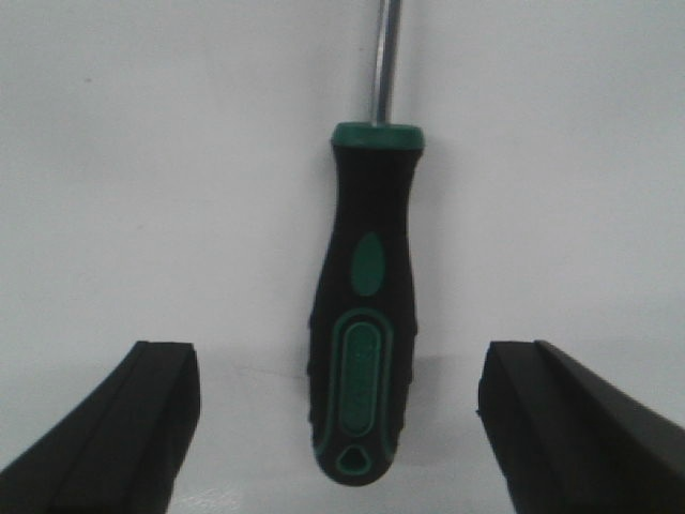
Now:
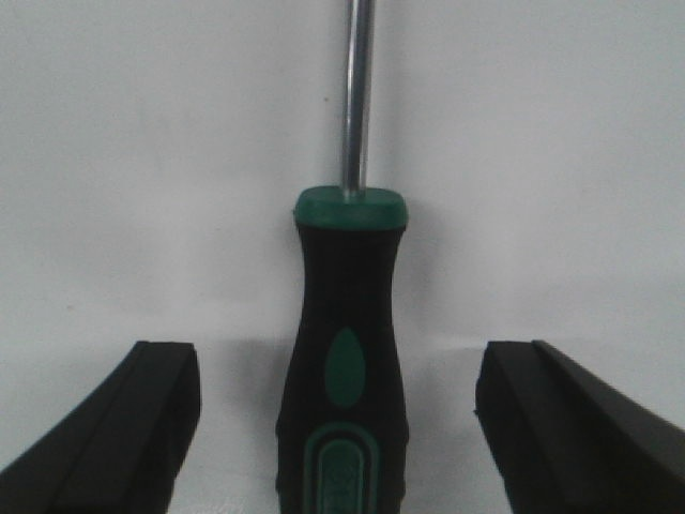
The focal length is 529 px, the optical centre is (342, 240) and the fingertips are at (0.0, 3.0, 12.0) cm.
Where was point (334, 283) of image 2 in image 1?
[364, 195]
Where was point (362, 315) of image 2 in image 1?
[386, 220]
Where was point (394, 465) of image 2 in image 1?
[404, 348]
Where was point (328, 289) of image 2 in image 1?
[359, 200]
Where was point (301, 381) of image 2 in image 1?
[335, 276]
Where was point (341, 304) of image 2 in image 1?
[370, 211]
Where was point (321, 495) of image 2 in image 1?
[345, 367]
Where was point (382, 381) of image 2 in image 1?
[401, 276]
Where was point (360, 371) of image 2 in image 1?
[383, 264]
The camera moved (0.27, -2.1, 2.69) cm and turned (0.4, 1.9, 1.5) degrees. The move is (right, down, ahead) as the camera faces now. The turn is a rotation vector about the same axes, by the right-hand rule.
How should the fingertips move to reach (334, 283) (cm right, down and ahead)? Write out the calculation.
In image 1: (364, 195)
Lens distortion: small
Without the rotation = (364, 195) rotated by (-0.4, -1.9, -1.5) degrees = (345, 198)
Shift in y = 198 - 283 = -85 px
Pixels from centre = 198 - 240 = -42 px
Depth = (focal length * move down - pixels from centre * move ahead) / shift = (529 * (-2.1) - (-42) * 2.69) / (-85) = (-1110.9 - (-112.98)) / (-85) = -997.92 / (-85) = 11.7 cm
Right of the camera = (x - centre x) * depth / focal length = (334 - 342) * 11.7 / 529 = -0.2 cm
Down from the camera = (y - centre y) * depth / focal length = (283 - 240) * 11.7 / 529 = 1.0 cm
From the fingertips = (right, down, depth) - fingertips = (-0.2, 1.0, 11.7) - (0.0, 3.0, 12.0) = (-0.2, -2.0, -0.3) cm
Is that point where the fingertips would close? no
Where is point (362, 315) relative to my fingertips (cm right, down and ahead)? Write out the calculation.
In image 1: (386, 220)
Lens distortion: small
Without the rotation = (386, 220) rotated by (-0.4, -1.9, -1.5) degrees = (368, 223)
Shift in y = 223 - 315 = -92 px
Pixels from centre = 223 - 240 = -17 px
Depth = (focal length * move down - pixels from centre * move ahead) / shift = (529 * (-2.1) - (-17) * 2.69) / (-92) = (-1110.9 - (-45.73)) / (-92) = -1065.17 / (-92) = 11.6 cm
Right of the camera = (x - centre x) * depth / focal length = (362 - 342) * 11.6 / 529 = 0.4 cm
Down from the camera = (y - centre y) * depth / focal length = (315 - 240) * 11.6 / 529 = 1.6 cm
From the fingertips = (right, down, depth) - fingertips = (0.4, 1.6, 11.6) - (0.0, 3.0, 12.0) = (0.4, -1.4, -0.4) cm
Is that point where the fingertips would close? maybe
